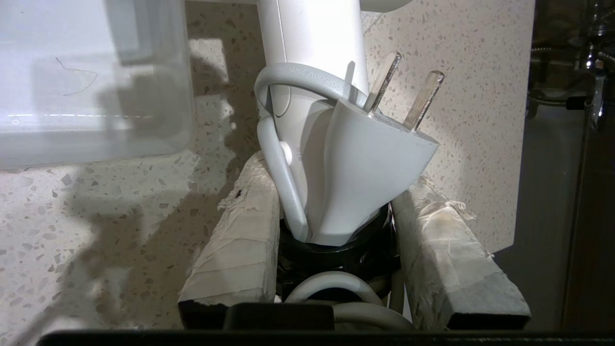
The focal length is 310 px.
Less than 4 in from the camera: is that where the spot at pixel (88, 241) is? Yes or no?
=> No
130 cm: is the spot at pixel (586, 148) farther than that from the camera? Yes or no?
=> No
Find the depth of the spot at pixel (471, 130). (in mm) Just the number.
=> 262
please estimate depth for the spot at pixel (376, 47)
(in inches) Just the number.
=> 7.8
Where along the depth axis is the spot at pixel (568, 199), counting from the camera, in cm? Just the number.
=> 89.1
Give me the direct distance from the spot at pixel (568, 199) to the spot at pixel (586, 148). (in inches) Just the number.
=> 5.9
